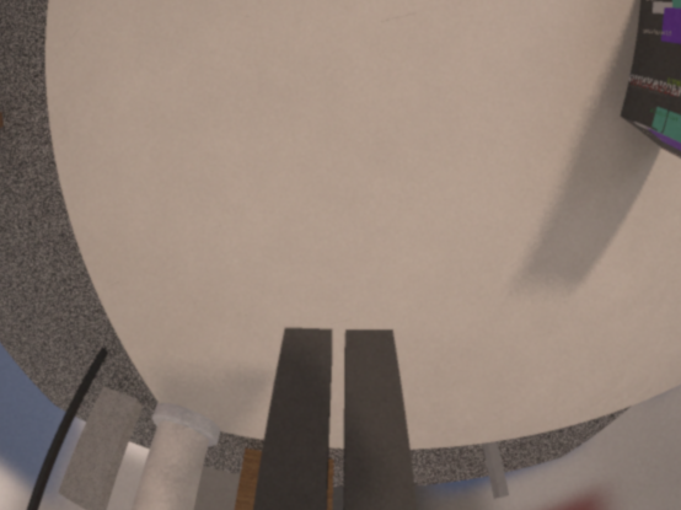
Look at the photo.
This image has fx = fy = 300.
The difference in camera distance, the surface at (492,471) minus the surface at (673,280), is 127.1 centimetres.
The difference in camera distance, the surface at (556,388) minus the surface at (194,166), is 12.8 centimetres.
The difference in camera distance, the surface at (30,188) minus the surface at (521,216), is 73.8 centimetres.
The surface at (285,35) is at a depth of 9.8 centimetres.
The vector from the surface at (285,35) to the surface at (556,388) has a length of 40.1 centimetres.
